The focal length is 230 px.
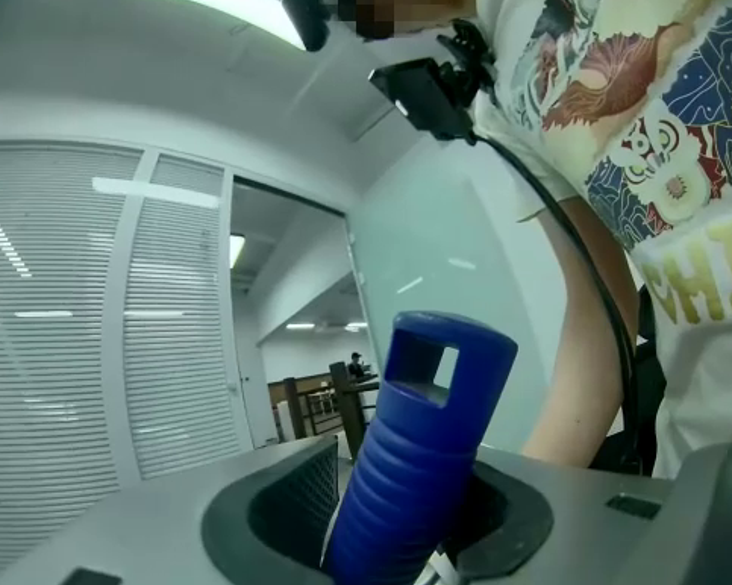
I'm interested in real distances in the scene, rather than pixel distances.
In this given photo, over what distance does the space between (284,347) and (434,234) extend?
4338 mm

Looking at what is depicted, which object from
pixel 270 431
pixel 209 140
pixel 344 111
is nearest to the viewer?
pixel 209 140

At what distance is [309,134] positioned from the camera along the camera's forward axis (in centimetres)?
204.1

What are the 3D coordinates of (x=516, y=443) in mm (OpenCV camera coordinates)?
(847, 825, 965)

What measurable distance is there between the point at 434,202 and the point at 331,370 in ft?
7.220

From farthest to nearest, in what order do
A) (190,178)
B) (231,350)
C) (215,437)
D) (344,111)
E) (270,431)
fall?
1. (270,431)
2. (344,111)
3. (190,178)
4. (231,350)
5. (215,437)

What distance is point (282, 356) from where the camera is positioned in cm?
461.1

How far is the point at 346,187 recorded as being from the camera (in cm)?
208.3

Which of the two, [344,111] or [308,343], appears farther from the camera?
[308,343]

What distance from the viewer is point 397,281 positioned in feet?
4.840

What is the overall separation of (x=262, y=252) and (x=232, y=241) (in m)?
1.373

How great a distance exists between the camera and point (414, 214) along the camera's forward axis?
140.4 cm

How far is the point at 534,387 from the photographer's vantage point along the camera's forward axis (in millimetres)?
940

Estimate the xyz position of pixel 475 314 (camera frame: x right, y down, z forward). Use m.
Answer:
(0.572, 0.106, 1.122)

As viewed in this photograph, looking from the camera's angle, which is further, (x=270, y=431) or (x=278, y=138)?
(x=270, y=431)

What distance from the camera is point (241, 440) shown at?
761 mm

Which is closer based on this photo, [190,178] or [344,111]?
[190,178]

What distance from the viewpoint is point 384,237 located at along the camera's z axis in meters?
1.579

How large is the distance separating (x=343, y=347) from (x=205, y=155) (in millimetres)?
4931

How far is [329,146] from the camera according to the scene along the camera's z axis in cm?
220.5

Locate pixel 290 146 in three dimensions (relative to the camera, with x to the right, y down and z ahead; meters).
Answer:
(-0.632, -1.244, 1.752)

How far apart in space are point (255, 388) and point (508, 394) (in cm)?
474.9

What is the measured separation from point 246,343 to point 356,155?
13.697 ft
